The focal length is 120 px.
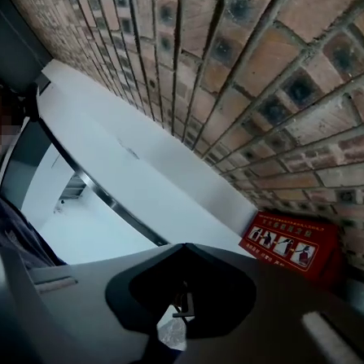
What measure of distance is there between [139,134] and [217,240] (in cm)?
79.6

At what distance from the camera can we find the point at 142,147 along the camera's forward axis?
24.21 inches

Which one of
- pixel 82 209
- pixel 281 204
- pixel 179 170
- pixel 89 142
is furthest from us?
pixel 82 209

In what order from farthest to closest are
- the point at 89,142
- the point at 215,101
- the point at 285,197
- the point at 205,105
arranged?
the point at 89,142 > the point at 285,197 > the point at 205,105 > the point at 215,101

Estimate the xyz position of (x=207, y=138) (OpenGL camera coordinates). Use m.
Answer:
(0.085, 0.147, -0.400)

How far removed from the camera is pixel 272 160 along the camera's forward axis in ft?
0.85

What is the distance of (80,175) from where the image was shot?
71.3cm

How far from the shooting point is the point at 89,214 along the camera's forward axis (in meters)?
3.49

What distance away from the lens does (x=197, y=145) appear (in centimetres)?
49.2

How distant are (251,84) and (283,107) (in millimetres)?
63

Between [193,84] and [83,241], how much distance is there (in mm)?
3569

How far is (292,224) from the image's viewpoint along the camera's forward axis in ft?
1.06

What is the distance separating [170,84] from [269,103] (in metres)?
0.25

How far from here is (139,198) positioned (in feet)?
2.42

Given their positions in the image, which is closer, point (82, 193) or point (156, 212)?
point (156, 212)

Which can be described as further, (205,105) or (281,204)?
(281,204)

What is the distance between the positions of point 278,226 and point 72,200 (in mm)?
4893

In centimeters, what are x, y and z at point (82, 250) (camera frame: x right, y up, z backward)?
(-221.0, -148.7, -207.3)

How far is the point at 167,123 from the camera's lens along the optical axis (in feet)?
1.66

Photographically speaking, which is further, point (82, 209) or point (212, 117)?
point (82, 209)

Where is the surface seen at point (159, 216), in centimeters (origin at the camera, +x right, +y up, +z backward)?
(-14.2, -21.1, -74.0)

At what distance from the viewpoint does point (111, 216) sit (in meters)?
3.63

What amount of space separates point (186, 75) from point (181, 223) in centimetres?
71.7
